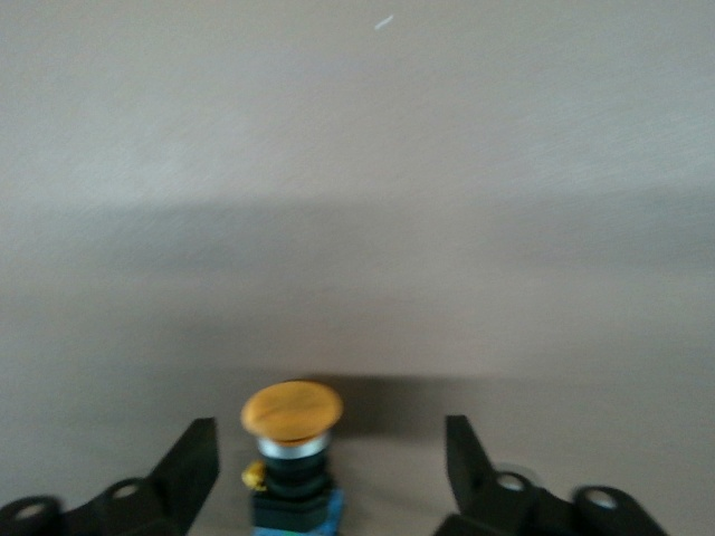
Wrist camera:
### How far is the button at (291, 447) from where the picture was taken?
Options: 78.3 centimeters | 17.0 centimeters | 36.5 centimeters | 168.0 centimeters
17.0 centimeters

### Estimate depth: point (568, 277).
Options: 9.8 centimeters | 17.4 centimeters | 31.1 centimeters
17.4 centimeters

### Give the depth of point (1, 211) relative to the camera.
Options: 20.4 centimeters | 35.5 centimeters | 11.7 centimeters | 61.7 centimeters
20.4 centimeters

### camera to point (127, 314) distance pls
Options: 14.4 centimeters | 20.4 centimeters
20.4 centimeters

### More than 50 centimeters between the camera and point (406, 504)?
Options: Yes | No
No

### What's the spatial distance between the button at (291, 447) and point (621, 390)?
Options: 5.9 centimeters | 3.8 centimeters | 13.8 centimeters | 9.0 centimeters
13.8 centimeters

